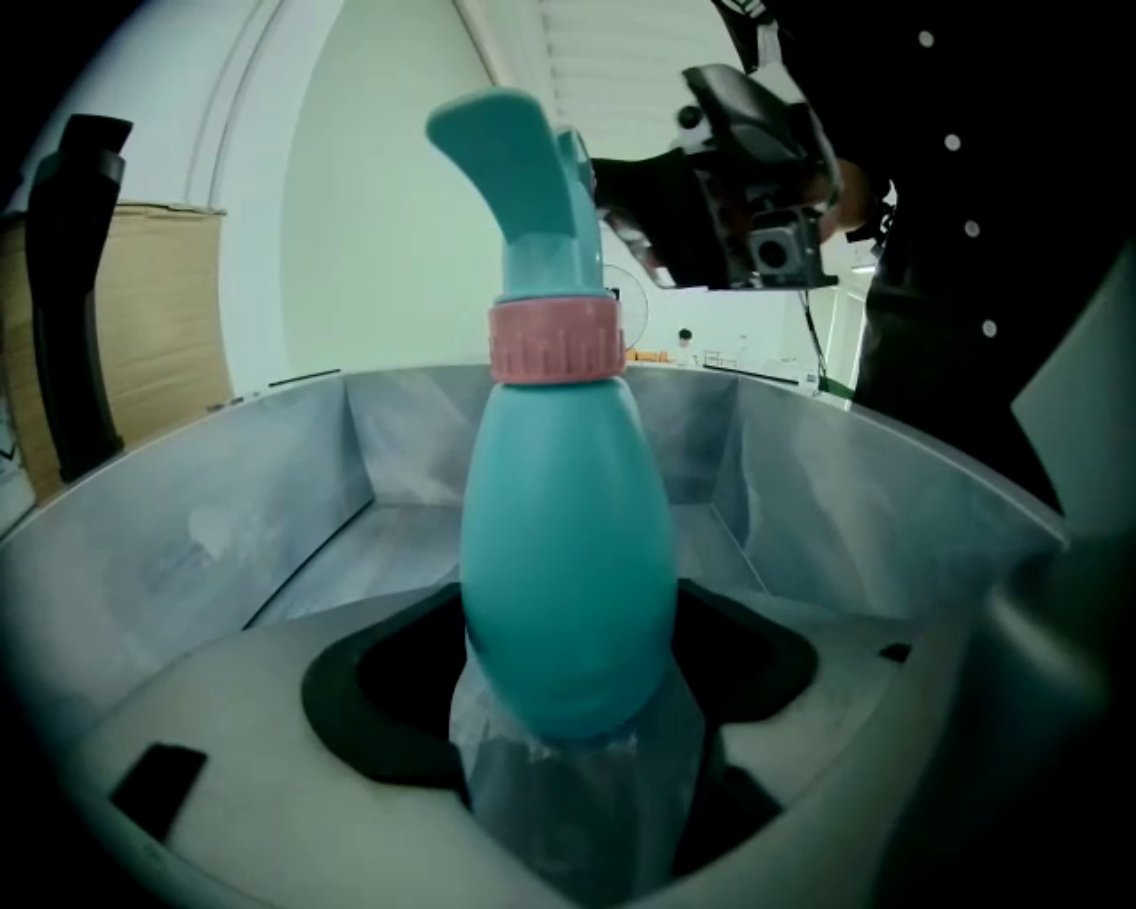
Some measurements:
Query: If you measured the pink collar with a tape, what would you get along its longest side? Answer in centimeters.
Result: 3.0 cm
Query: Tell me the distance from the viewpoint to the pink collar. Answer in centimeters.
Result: 5.3 cm
